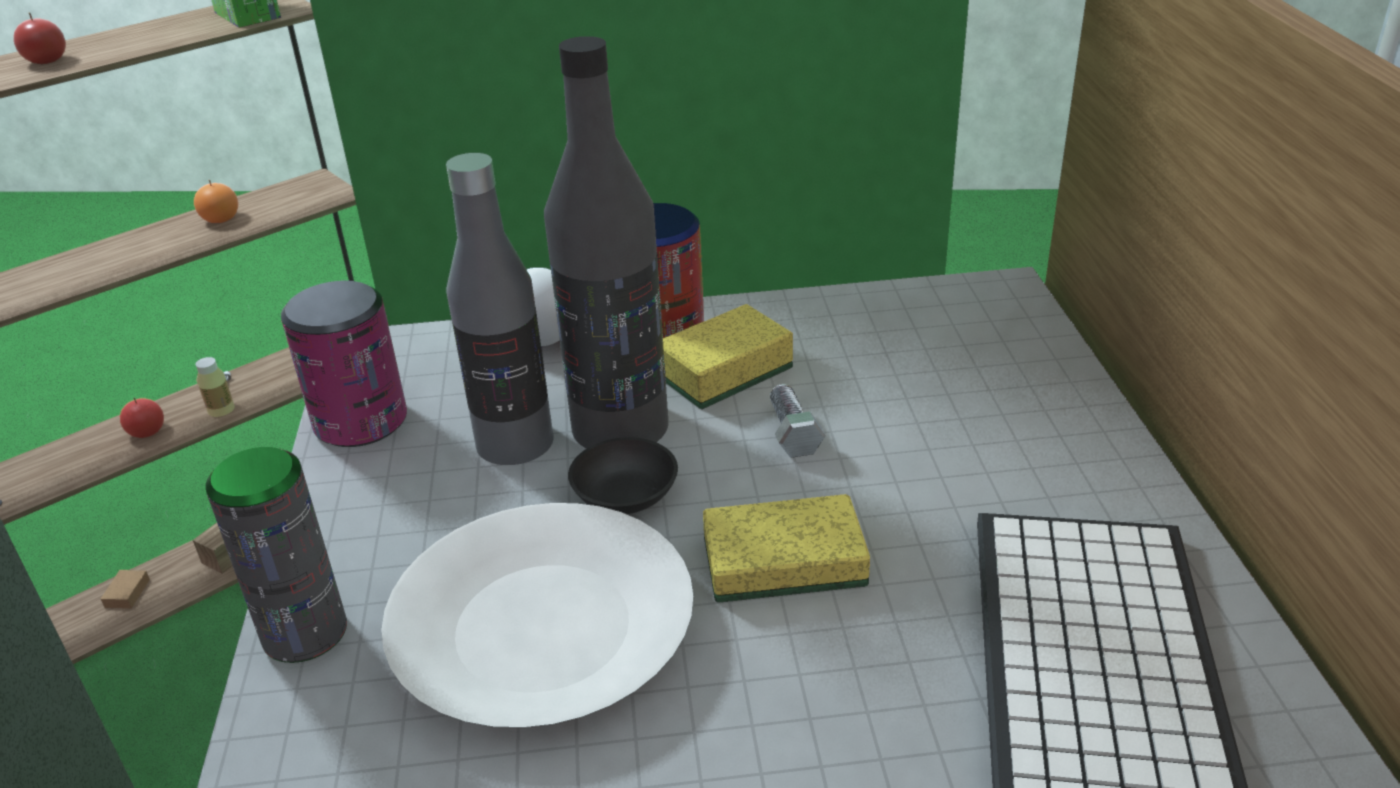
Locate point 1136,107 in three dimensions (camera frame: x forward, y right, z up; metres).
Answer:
(0.905, 0.333, 0.218)

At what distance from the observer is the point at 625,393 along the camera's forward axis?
866mm

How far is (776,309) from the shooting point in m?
1.06

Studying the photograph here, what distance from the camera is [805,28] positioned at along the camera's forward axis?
1244 millimetres

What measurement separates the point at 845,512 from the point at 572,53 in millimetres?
345

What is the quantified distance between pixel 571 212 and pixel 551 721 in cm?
33.0

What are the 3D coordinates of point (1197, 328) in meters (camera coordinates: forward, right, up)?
(0.844, 0.354, 0.047)

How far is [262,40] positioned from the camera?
312.8 cm

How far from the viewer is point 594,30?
122.1cm

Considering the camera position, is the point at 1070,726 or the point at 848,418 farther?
the point at 848,418

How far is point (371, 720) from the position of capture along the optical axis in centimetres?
69.7

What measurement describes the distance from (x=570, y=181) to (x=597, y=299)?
0.08m

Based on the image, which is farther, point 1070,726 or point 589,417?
point 589,417

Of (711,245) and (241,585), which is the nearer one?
(241,585)

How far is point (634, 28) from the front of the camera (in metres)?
1.22

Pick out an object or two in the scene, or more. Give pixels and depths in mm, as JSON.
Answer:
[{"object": "can", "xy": [277, 552], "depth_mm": 682}]

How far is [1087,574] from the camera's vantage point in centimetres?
75.1

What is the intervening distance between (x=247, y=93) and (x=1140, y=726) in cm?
312.1
